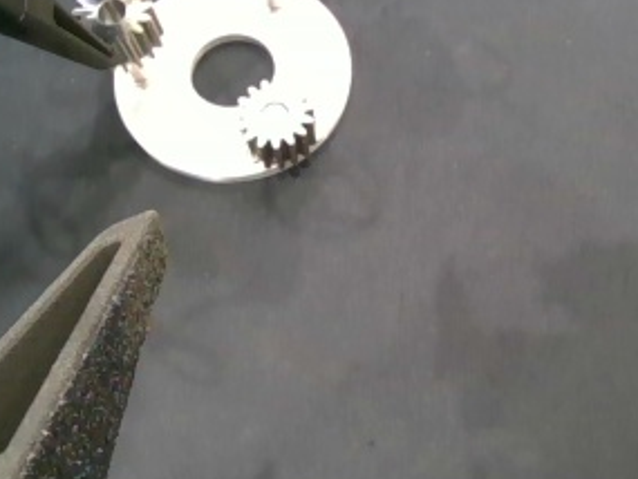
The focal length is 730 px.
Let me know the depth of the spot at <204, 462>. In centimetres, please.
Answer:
The spot at <204, 462> sits about 36.3 cm away.
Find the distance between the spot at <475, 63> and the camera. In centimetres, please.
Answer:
Somewhere near 43.2 cm.
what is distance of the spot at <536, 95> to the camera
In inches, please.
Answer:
It's about 16.6 in away.
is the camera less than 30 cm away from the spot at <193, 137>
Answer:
No.
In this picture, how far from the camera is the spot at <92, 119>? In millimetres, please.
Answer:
It's about 438 mm away.
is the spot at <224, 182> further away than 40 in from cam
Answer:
No.
